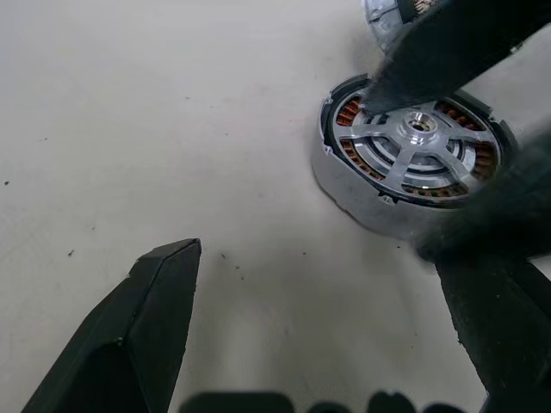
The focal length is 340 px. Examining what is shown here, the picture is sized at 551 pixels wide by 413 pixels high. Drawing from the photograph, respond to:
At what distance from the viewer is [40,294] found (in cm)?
11.5

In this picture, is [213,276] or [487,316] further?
[213,276]

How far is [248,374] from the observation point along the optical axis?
0.105 m

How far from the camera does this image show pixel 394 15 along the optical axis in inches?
5.48

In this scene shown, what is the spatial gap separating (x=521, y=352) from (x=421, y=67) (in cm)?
8.8

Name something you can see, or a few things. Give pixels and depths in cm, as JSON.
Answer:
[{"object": "motor housing", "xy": [350, 157], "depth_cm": 13.1}, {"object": "spoked rotor", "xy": [419, 121], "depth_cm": 13.8}]

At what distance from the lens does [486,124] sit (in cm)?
14.1

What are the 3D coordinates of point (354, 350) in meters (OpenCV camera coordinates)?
(0.025, 0.047, 0.112)

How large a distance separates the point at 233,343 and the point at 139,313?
5.4cm

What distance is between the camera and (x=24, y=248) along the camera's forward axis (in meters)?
0.124

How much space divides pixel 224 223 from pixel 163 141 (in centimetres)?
5.5

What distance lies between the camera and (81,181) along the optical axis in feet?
0.471

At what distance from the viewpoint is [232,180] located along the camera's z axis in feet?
0.498

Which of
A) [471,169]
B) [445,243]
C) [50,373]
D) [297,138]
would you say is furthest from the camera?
[297,138]

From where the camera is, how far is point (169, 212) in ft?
0.457

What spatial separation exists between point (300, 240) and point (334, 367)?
4.8 centimetres

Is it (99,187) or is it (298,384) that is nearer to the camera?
(298,384)

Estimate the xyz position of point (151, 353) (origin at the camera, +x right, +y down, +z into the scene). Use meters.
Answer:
(-0.025, 0.028, 0.066)
